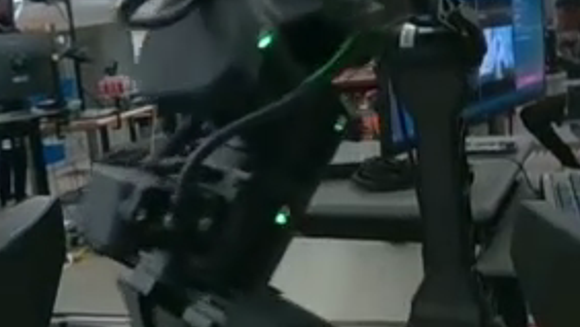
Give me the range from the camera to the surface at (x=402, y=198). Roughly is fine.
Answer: About 107 centimetres
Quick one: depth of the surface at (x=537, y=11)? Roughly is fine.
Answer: About 145 centimetres
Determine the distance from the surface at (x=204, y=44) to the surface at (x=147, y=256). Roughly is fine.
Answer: About 10 centimetres
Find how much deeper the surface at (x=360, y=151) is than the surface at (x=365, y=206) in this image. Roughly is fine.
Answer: About 33 centimetres
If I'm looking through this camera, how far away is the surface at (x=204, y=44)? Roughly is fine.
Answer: About 29 centimetres
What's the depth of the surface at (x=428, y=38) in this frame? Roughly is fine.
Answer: About 59 centimetres
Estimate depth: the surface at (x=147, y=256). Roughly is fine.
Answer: About 31 centimetres
